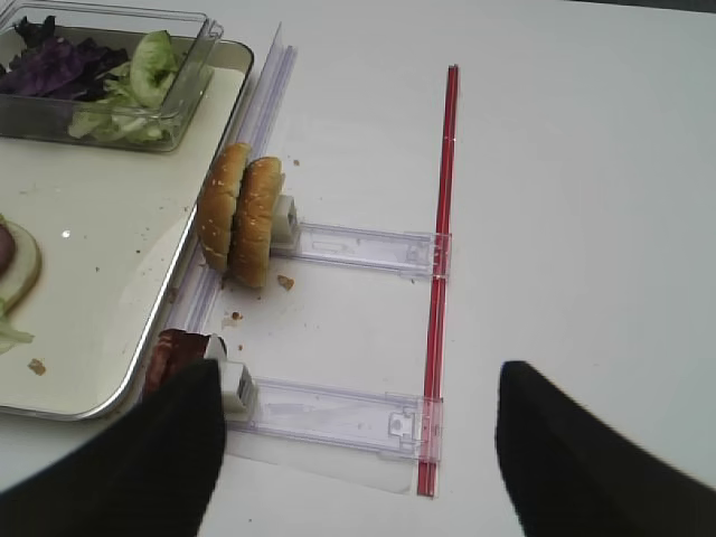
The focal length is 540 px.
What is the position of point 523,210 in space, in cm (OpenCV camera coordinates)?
(13.0, -3.3, 43.8)

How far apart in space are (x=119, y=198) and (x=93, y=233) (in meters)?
0.036

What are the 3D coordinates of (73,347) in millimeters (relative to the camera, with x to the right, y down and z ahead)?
(-190, 63, 364)

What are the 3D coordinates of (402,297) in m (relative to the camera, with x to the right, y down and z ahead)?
(0.029, 0.033, 0.391)

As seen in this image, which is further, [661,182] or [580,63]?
[580,63]

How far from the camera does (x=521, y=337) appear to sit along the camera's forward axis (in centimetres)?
37.4

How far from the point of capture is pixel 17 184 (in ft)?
1.458

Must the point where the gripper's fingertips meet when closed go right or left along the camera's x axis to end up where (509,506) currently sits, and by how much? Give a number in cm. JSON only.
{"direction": "right", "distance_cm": 2.5}

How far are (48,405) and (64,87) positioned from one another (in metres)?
0.277

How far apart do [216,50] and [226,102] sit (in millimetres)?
52

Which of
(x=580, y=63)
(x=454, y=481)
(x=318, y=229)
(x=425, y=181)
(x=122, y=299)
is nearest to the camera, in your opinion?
(x=454, y=481)

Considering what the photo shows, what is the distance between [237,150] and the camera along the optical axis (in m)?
0.344

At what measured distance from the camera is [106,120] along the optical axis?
1.487ft

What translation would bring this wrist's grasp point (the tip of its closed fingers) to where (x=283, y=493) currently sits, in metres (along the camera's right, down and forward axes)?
(-0.044, 0.106, 0.197)

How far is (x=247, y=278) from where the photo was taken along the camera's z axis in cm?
36.2

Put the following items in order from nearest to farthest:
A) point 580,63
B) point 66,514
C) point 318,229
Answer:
point 66,514
point 318,229
point 580,63

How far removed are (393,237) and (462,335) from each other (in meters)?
0.093

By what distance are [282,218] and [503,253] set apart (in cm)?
16.8

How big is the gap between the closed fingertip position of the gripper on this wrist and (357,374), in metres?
0.242

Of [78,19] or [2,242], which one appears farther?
[78,19]

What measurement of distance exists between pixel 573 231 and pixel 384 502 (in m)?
0.248

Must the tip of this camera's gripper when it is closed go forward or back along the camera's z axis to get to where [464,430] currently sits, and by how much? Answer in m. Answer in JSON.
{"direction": "forward", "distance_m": 0.219}

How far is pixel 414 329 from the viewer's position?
1.235ft

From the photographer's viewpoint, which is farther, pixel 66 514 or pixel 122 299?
pixel 122 299

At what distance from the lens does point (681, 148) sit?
18.96 inches

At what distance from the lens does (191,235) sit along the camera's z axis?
407mm

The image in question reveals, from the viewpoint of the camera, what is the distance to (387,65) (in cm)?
54.2
